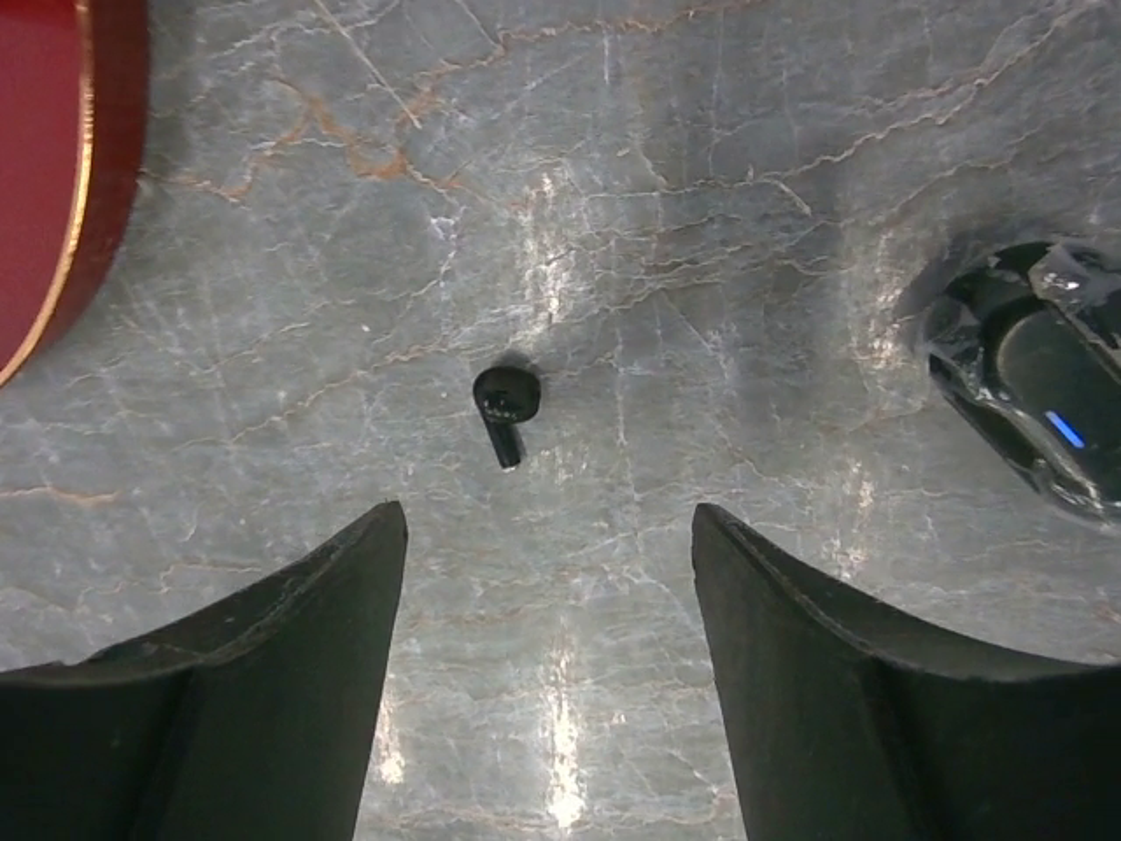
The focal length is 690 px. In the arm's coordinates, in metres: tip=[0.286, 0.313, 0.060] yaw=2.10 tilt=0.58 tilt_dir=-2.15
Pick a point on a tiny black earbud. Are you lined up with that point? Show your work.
Tiny black earbud: at (508, 393)
Going straight down, the gripper lands at: (596, 442)
Error right in the image ≈ -0.021 m
Error up in the image ≈ 0.016 m
Image right, in the arm's axes = (cos(yaw), sin(yaw)) = (cos(2.10), sin(2.10)) = (-0.505, 0.863)
Image up, in the arm's axes = (-sin(yaw), cos(yaw)) = (-0.863, -0.505)
Move = error right × image right + error up × image up = -0.021 × (-0.505, 0.863) + 0.016 × (-0.863, -0.505) = (-0.003, -0.026) m
Target = tip + move = (0.286, 0.313) + (-0.003, -0.026) = (0.283, 0.287) m
Distance to move = √((-0.003)² + (-0.026)²) = 0.026 m
Lined up (within 0.02 m)? 0.026 ≥ 0.02, so no
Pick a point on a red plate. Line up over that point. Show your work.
Red plate: at (91, 83)
Going straight down, the gripper lands at: (596, 442)
Error right in the image ≈ -0.115 m
Error up in the image ≈ 0.092 m
Image right, in the arm's axes = (cos(yaw), sin(yaw)) = (cos(2.10), sin(2.10)) = (-0.505, 0.863)
Image up, in the arm's axes = (-sin(yaw), cos(yaw)) = (-0.863, -0.505)
Move = error right × image right + error up × image up = -0.115 × (-0.505, 0.863) + 0.092 × (-0.863, -0.505) = (-0.021, -0.146) m
Target = tip + move = (0.286, 0.313) + (-0.021, -0.146) = (0.265, 0.167) m
Distance to move = √((-0.021)² + (-0.146)²) = 0.148 m
Lined up to begin with (within 0.02 m)? 0.148 ≥ 0.02, so no
